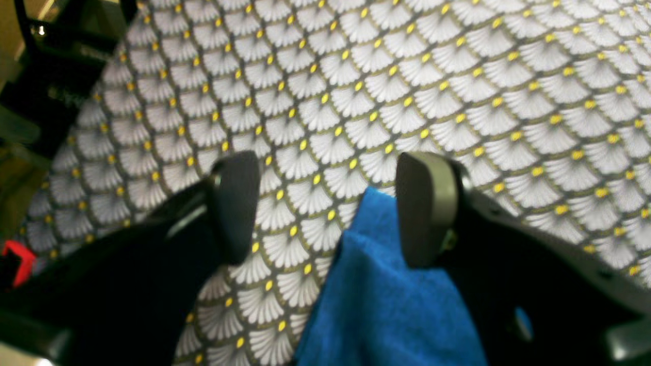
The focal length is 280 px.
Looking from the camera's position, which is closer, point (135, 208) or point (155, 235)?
point (155, 235)

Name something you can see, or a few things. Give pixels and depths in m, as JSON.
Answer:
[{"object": "T-shirt", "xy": [386, 300], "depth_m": 0.170}]

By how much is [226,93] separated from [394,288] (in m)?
0.191

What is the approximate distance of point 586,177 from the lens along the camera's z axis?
18.1cm

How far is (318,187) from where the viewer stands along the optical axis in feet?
0.649

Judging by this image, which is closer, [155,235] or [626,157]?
[155,235]

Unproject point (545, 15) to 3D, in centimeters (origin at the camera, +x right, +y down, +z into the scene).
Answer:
(16.5, -13.1, 20.9)

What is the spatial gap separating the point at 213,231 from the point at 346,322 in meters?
0.123

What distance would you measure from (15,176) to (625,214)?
1732 mm

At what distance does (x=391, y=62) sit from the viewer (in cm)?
21.3

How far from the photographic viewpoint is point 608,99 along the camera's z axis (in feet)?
0.623

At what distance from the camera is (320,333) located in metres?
0.173

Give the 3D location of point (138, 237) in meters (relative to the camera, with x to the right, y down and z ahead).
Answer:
(-0.044, 0.012, 0.062)

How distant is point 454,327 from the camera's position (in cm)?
16.5

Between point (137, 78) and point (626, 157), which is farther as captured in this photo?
point (137, 78)

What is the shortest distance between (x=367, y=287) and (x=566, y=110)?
185 mm

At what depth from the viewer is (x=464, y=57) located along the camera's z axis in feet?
0.682

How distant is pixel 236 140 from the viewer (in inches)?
8.28
